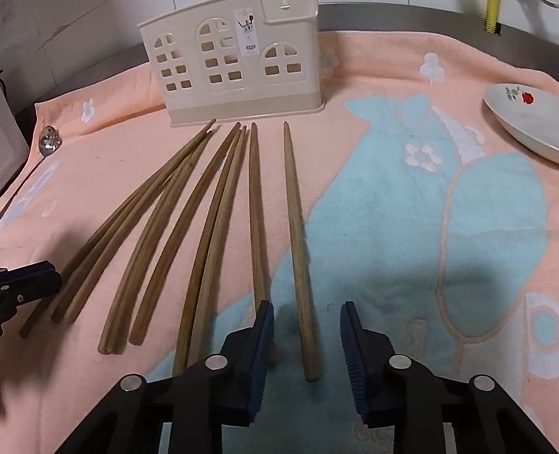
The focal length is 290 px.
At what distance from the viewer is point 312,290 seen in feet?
0.47

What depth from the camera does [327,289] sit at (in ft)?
0.47

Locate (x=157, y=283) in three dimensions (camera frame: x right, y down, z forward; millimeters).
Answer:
(-75, 33, 160)

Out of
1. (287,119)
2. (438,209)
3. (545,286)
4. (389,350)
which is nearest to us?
(389,350)

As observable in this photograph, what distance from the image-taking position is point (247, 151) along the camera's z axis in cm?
25.1

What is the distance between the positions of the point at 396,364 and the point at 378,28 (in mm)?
378

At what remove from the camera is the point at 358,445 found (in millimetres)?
88

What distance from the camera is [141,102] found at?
0.37m

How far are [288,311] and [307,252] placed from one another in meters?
0.04

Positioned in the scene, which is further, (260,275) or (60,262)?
(60,262)

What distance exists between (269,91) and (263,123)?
0.04 metres

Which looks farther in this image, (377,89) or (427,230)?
(377,89)

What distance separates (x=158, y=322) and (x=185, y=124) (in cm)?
25.4

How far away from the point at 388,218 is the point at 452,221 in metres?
0.04

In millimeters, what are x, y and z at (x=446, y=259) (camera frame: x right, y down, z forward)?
(94, 18, 140)

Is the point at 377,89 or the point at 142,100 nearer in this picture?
the point at 377,89

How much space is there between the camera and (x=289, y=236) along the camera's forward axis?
172 millimetres

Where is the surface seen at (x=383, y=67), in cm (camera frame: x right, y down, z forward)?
(13.1, -21.1, 31.4)

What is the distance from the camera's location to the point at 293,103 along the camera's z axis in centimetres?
28.3

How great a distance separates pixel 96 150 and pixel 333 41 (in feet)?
1.17

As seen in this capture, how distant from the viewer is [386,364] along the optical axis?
0.07 metres

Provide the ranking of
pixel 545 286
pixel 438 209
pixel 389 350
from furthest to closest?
1. pixel 438 209
2. pixel 545 286
3. pixel 389 350

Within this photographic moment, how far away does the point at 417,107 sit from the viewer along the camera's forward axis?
276mm
